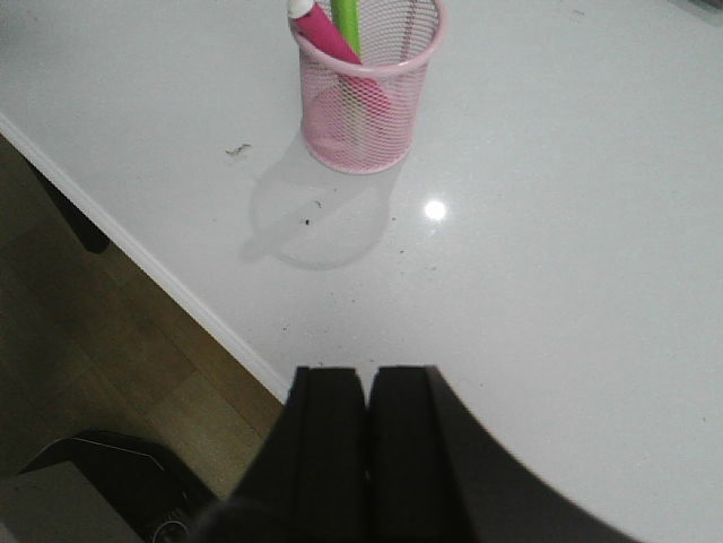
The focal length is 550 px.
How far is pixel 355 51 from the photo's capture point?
0.34 meters

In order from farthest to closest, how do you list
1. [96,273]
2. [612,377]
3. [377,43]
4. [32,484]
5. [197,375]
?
[96,273] > [197,375] > [32,484] > [377,43] > [612,377]

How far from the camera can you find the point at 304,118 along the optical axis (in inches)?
14.55

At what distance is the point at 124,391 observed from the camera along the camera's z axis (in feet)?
3.40

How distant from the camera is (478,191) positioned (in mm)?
381

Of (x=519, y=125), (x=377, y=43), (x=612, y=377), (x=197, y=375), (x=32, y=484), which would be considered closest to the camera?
(x=612, y=377)

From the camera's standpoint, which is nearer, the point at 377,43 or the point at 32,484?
the point at 377,43

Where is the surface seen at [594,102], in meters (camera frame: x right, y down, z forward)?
(0.178, -0.117, 0.422)

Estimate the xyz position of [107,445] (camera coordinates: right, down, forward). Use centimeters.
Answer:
(-43.0, 32.1, 96.5)

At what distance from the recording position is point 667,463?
1.008 ft

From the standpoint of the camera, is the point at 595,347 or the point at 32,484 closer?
the point at 595,347

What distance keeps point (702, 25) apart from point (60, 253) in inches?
44.98

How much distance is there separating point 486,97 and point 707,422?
0.26 meters

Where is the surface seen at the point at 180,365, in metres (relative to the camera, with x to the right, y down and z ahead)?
(-0.338, 0.204, 1.063)

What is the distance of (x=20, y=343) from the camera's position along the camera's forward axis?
3.493ft

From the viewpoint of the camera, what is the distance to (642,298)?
351mm

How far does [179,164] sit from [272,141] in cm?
6.5

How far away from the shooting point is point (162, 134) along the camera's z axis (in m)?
0.39

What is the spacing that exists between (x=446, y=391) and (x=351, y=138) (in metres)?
0.27

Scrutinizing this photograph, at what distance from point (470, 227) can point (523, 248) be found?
0.119 feet

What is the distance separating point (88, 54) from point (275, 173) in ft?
0.58

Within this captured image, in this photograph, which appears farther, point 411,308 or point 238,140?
point 238,140

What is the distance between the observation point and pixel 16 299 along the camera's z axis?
1.10 m
